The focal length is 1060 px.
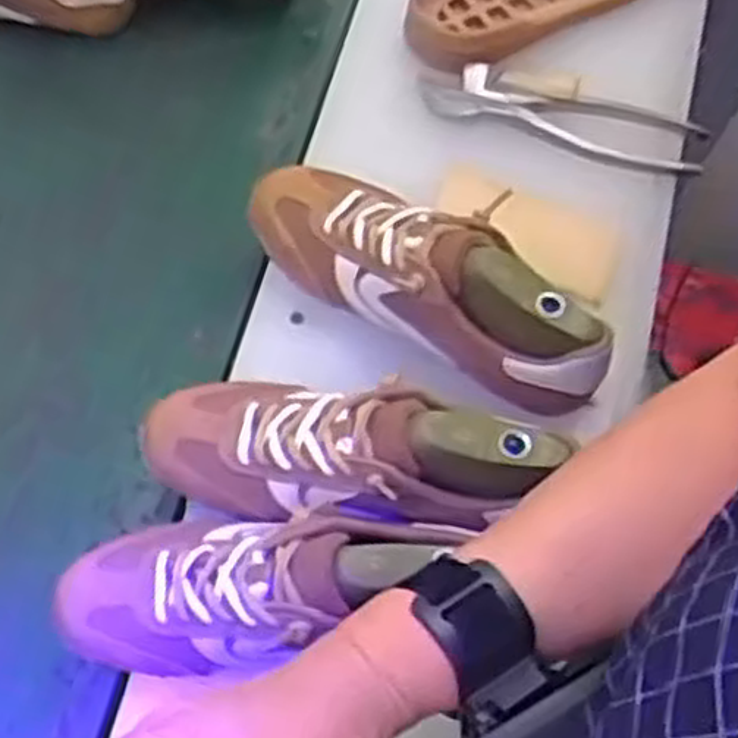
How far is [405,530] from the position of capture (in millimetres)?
575

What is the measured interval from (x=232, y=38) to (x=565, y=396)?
416mm

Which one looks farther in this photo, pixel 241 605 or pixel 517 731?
pixel 241 605

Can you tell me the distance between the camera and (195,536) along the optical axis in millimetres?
583

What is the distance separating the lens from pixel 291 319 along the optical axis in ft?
2.277

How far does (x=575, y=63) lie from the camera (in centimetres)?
77.9

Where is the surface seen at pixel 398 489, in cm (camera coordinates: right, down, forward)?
(1.3, 6.3, 55.9)

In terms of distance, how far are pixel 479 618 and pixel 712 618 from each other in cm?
12.0

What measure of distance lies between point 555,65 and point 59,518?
0.463 meters

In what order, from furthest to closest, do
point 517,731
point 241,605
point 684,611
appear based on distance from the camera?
point 241,605
point 517,731
point 684,611

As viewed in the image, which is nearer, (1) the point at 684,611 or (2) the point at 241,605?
(1) the point at 684,611

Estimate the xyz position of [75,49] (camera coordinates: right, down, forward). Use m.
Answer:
(-0.238, -0.257, 0.846)

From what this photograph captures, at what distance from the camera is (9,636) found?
0.630 meters

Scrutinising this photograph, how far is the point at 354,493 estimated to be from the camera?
570 millimetres

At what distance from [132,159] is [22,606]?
0.342 m

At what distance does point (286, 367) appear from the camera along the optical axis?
702 mm

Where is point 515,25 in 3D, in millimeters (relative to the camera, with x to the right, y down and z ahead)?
(100, -242, 784)

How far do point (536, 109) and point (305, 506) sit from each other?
344 millimetres

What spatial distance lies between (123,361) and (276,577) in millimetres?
262

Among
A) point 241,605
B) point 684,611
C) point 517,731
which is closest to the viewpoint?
point 684,611

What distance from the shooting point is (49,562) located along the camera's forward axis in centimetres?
65.2

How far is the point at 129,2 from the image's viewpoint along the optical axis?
2.765 ft
